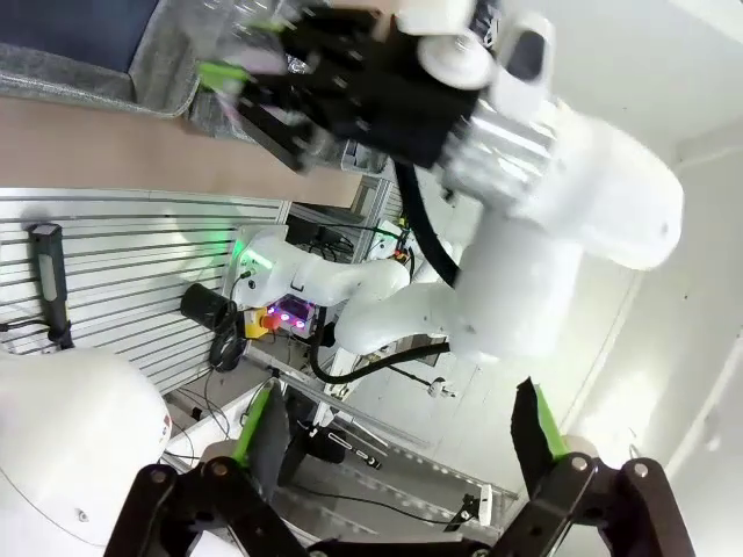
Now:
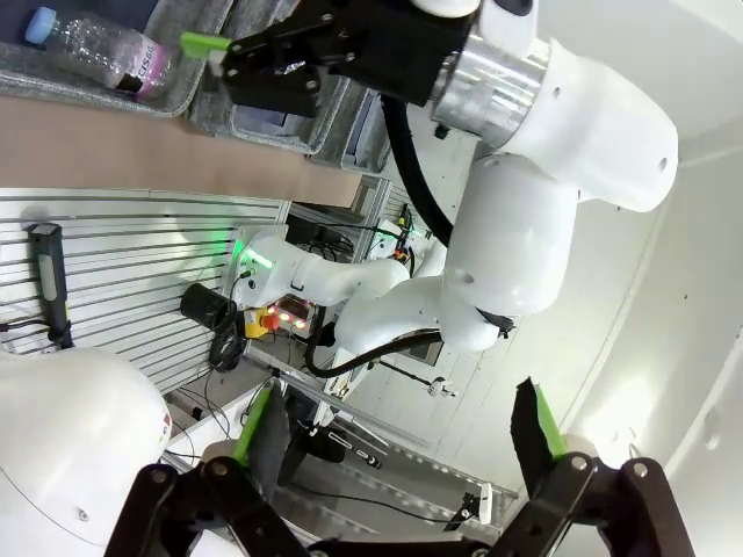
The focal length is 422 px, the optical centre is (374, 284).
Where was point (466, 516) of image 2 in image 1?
[465, 518]
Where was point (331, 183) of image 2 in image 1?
[331, 184]
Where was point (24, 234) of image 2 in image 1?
[25, 235]
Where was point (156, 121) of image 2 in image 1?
[156, 121]
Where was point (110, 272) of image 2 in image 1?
[111, 272]
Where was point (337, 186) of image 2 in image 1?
[337, 186]
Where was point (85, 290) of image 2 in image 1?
[85, 290]
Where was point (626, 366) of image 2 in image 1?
[626, 366]
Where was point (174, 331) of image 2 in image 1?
[174, 331]
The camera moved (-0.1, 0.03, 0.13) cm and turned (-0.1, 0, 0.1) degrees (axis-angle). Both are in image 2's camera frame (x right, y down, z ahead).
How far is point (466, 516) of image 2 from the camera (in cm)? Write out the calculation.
In image 1: (465, 518)
Lens distortion: too large to triangulate
Depth by eye ≈ 59.0 cm
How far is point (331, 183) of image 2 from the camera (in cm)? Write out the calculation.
In image 1: (331, 184)
Lens distortion: small
Corrected for the turn = (331, 184) rotated by (0.1, 0, -0.1) degrees = (331, 183)
Disparity in x = 331 - 331 = 0 px, too small to triangulate
Depth by eye ≈ 100.1 cm
